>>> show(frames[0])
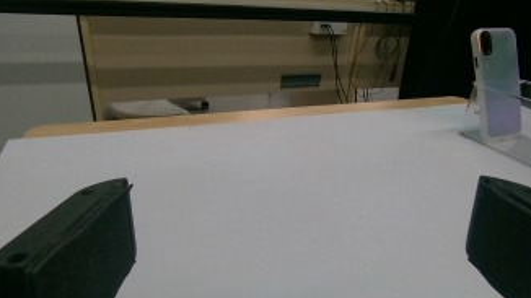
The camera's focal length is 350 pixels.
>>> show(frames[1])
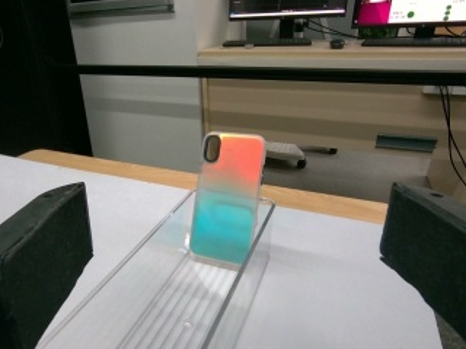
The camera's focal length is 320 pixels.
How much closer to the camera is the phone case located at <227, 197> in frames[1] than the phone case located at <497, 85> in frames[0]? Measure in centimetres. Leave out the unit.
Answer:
11.0
